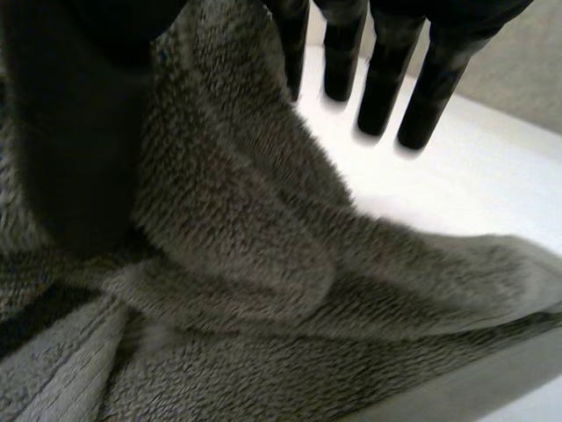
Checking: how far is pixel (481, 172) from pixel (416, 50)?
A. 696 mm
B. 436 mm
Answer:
B
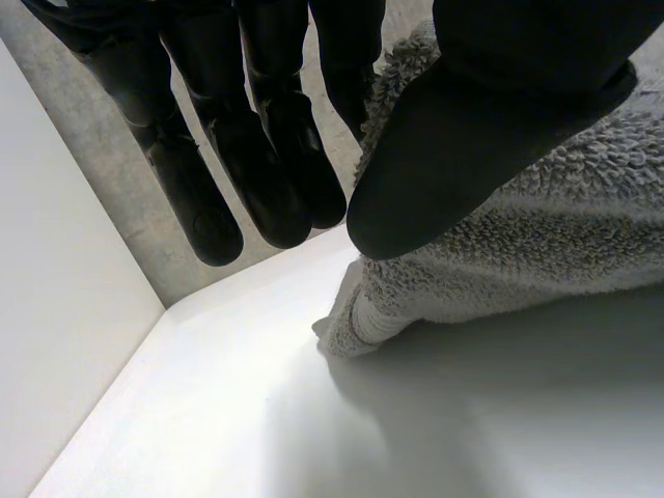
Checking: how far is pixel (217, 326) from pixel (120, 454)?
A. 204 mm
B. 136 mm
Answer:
A
